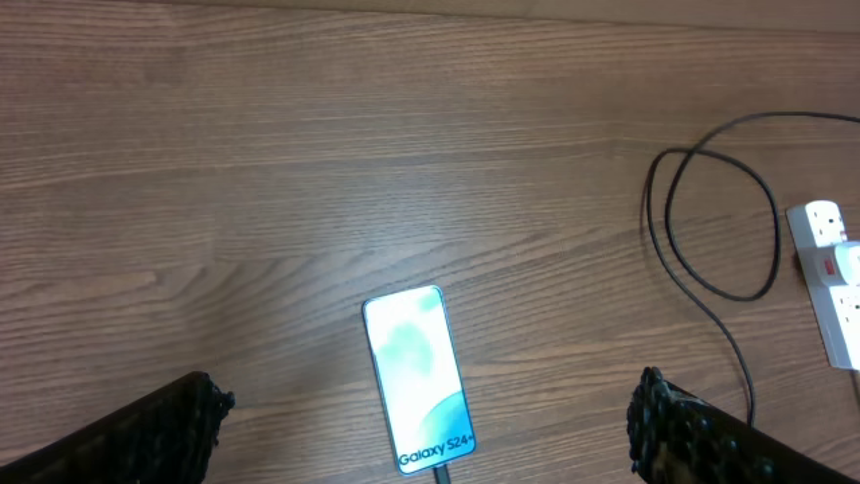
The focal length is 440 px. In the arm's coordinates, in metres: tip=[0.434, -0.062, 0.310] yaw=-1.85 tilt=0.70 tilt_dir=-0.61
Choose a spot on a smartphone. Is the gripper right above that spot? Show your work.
Smartphone: at (427, 417)
Going straight down, the gripper lands at: (336, 348)
Gap right in the image ≈ 0.083 m
Gap up in the image ≈ -0.061 m
Image right, in the arm's axes = (cos(yaw), sin(yaw)) = (cos(-1.85), sin(-1.85)) = (-0.276, -0.961)
Image up, in the arm's axes = (-sin(yaw), cos(yaw)) = (0.961, -0.276)
Move = gap right × image right + gap up × image up = 0.083 × (-0.276, -0.961) + (-0.061) × (0.961, -0.276) = (-0.082, -0.063) m
Target = tip + move = (0.434, -0.062) + (-0.082, -0.063) = (0.352, -0.125) m
Distance to move = √((-0.082)² + (-0.063)²) = 0.103 m
Lined up (within 0.02 m)? 0.103 ≥ 0.02, so no
